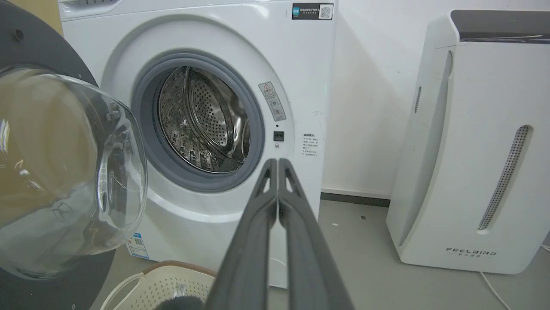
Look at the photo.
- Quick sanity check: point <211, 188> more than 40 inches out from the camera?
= No.
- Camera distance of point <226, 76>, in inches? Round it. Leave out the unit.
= 17
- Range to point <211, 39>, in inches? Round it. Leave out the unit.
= 16
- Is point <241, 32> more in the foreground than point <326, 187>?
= Yes.
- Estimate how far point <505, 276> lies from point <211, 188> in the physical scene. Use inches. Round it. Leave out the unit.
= 38
